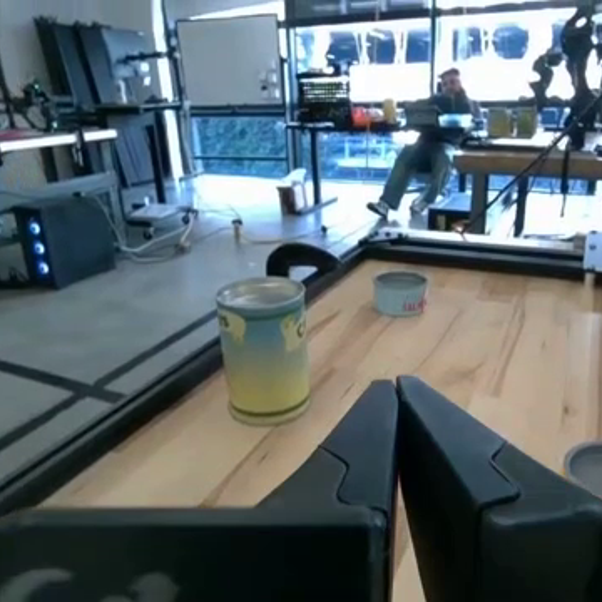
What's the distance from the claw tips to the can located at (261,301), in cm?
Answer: 29.7
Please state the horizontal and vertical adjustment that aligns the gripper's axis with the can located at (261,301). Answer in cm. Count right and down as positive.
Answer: -7.1, 7.7
